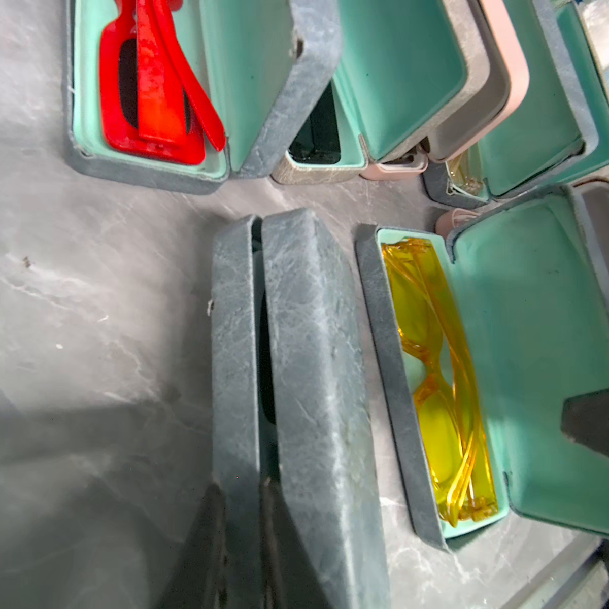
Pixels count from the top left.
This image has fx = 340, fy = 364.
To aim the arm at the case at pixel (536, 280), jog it 6.3 inches right and 0.5 inches up.
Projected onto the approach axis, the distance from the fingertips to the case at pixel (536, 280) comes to 4.5 inches.
